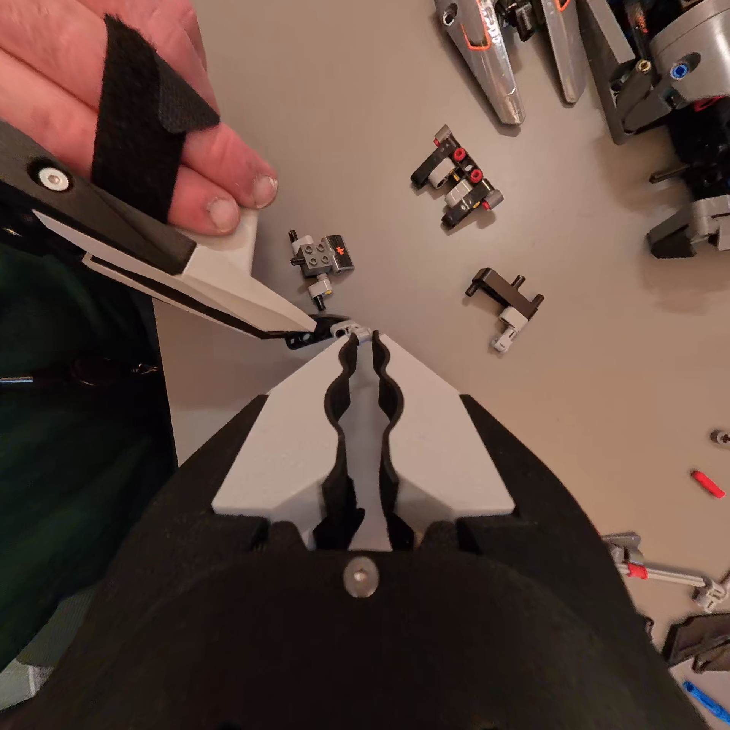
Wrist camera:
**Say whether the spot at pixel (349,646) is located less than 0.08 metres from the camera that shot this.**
yes

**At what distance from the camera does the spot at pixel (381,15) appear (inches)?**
about 7.8 inches

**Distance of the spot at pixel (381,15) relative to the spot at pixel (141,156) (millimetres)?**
about 205 millimetres

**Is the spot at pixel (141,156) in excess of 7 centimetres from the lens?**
yes

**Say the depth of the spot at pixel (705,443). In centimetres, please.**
about 16.4 centimetres

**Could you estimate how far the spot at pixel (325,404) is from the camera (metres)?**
about 0.090 metres

